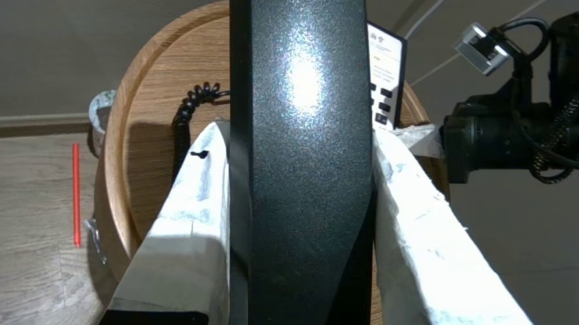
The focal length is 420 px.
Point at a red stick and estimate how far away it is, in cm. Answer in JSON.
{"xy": [75, 146], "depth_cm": 96.3}
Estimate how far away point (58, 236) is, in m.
0.870
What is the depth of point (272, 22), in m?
0.103
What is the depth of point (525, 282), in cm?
87.5
